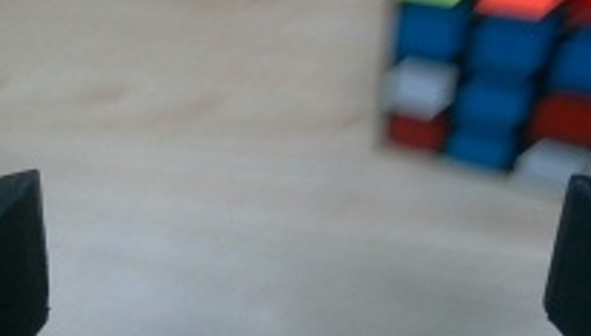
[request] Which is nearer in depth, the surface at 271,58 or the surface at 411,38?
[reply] The surface at 411,38
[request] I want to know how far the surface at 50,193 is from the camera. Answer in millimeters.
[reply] 192 millimetres
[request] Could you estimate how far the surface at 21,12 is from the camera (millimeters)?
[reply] 256 millimetres
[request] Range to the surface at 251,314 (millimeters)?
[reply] 161 millimetres
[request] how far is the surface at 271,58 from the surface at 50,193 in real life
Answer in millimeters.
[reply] 89 millimetres
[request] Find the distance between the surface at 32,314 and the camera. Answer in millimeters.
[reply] 88 millimetres
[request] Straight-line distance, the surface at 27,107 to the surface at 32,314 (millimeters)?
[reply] 149 millimetres
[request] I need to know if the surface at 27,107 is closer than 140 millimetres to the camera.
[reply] Nope
